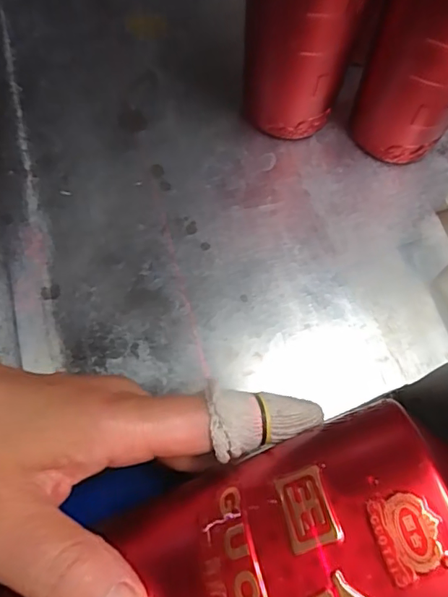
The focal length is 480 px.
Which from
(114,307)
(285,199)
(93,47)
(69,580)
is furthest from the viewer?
(93,47)

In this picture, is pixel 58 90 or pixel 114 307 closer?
pixel 114 307

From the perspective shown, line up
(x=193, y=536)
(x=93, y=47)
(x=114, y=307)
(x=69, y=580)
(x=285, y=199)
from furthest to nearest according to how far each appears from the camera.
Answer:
1. (x=93, y=47)
2. (x=285, y=199)
3. (x=114, y=307)
4. (x=193, y=536)
5. (x=69, y=580)

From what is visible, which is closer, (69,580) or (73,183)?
(69,580)

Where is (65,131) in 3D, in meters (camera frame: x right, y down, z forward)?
(-0.123, -0.133, 0.380)

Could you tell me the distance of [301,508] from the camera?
170 millimetres

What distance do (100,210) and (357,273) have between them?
19.2 centimetres

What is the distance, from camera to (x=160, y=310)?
0.331 m

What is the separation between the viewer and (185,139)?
1.261 feet

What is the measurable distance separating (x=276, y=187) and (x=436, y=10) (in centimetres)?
16.4

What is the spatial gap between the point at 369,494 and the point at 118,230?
250mm

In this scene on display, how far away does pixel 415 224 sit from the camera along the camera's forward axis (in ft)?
1.179

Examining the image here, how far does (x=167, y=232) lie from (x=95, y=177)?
0.074 m

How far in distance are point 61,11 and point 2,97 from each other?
0.114m

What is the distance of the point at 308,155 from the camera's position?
0.380m

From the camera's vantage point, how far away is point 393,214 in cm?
36.2

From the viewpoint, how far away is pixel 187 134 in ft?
1.266

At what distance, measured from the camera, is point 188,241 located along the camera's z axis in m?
0.348

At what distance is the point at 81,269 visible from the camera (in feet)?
1.111

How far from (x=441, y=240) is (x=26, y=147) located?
12.80 inches

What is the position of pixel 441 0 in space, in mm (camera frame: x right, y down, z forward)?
(126, -174, 250)

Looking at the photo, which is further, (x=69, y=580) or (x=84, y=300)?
(x=84, y=300)

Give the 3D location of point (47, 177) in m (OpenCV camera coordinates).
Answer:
(-0.129, -0.092, 0.365)
